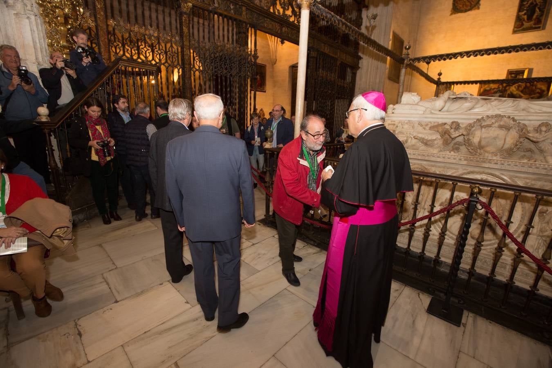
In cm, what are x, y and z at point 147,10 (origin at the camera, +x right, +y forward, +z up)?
(-454, 855, 611)

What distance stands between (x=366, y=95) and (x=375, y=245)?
96 cm

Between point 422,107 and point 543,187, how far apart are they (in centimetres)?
162

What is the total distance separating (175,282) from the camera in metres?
2.68

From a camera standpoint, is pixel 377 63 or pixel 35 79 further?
pixel 377 63

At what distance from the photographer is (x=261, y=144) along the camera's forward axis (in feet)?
20.3

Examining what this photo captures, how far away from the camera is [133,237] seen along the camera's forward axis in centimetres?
362

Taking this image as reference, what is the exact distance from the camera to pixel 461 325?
2164mm

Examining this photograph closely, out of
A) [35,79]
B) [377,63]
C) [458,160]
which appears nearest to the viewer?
[458,160]

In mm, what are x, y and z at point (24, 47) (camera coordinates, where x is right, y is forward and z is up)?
(-4125, 3980, 2245)

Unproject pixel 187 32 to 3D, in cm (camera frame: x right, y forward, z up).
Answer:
(-194, 534, 334)

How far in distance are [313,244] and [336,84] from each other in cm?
805

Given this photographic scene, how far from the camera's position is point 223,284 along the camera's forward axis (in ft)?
6.26

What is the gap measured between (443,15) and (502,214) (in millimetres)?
13027

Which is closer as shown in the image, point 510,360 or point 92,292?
point 510,360

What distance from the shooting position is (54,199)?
149 inches

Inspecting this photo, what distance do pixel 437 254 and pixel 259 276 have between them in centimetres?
191

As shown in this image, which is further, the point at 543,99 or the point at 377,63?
the point at 377,63

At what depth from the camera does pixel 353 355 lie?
5.47 ft

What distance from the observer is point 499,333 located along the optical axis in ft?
6.84

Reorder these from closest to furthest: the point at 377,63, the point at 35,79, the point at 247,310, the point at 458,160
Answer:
the point at 247,310 < the point at 458,160 < the point at 35,79 < the point at 377,63

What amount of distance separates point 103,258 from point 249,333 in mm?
2220

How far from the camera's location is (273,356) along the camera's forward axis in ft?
6.07
